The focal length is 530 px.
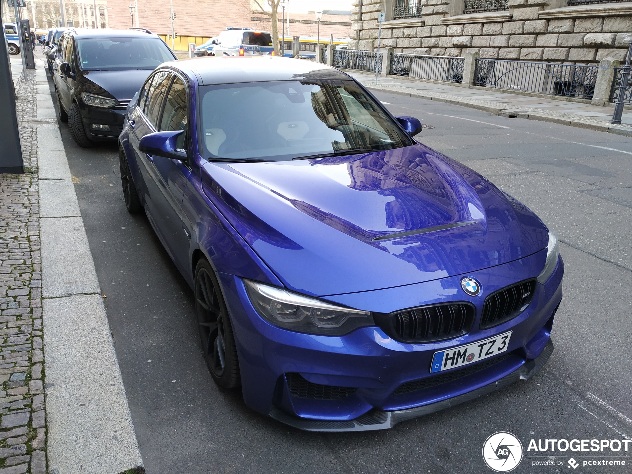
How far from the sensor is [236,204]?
108 inches

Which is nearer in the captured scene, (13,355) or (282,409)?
(282,409)

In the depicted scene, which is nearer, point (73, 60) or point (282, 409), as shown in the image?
point (282, 409)

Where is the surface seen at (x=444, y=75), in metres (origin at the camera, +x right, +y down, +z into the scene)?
(5.59, -7.00, 23.02)

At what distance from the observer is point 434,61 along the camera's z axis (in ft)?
77.3

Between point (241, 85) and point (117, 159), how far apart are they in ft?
16.7

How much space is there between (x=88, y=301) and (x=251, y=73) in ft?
6.58

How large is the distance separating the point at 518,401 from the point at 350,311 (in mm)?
1216

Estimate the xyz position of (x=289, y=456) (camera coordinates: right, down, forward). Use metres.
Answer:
(-0.12, 0.99, 2.39)

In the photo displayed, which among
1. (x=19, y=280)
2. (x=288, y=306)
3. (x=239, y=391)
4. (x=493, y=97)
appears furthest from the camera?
(x=493, y=97)

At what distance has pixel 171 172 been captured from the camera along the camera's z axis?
359 cm

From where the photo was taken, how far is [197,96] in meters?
3.59

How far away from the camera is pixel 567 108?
15336 millimetres

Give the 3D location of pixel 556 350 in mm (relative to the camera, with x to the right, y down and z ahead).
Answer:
(1473, 693, 3244)

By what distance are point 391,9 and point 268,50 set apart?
7344 mm

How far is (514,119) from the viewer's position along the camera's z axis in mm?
13969

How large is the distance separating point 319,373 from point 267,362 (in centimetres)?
24

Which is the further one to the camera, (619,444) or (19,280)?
(19,280)

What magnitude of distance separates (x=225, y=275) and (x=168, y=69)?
2.67 m

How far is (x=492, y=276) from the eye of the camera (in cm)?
237

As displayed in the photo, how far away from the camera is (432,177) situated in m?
3.15

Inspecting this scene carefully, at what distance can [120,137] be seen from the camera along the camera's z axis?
557 cm

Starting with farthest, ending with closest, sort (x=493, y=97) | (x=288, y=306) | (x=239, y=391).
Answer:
(x=493, y=97)
(x=239, y=391)
(x=288, y=306)
